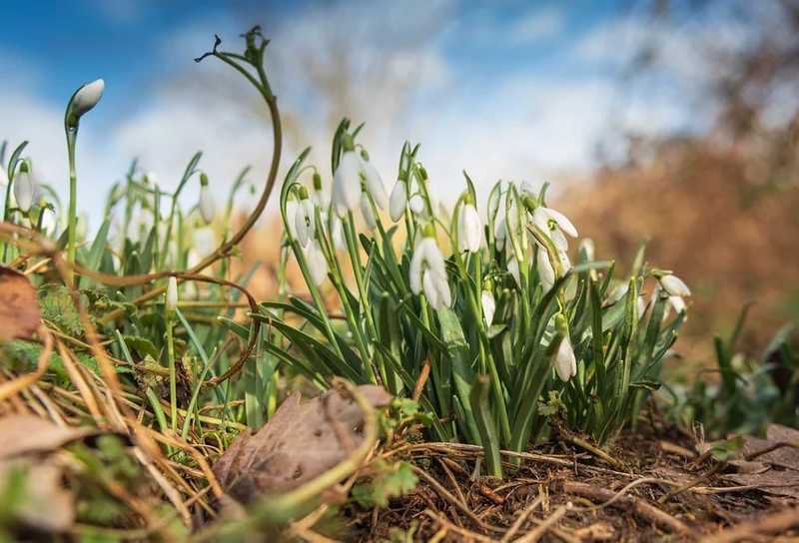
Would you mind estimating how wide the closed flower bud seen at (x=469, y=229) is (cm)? 0.9 cm.
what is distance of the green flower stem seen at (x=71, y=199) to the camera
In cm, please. 37.8 cm.
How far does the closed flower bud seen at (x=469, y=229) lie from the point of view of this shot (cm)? 35.5 cm.
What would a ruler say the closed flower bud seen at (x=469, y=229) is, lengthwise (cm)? 1.7 cm.
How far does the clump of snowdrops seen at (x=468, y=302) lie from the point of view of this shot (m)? 0.366 m.
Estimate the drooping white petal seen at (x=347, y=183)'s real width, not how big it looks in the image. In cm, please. 1.0 cm.
